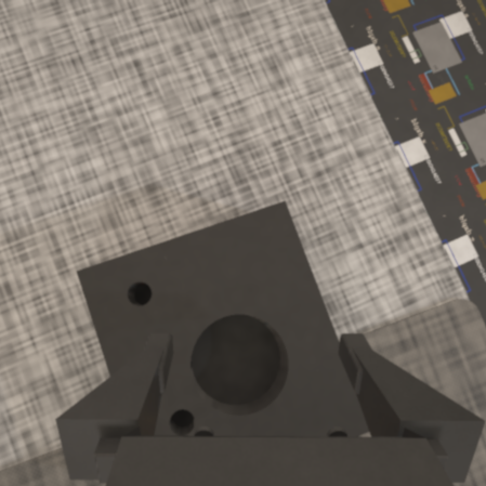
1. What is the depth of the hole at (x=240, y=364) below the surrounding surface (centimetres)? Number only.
2
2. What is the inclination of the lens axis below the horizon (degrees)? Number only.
78
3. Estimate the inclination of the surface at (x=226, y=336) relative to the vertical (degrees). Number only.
90
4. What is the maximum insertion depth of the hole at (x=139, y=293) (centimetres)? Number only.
2
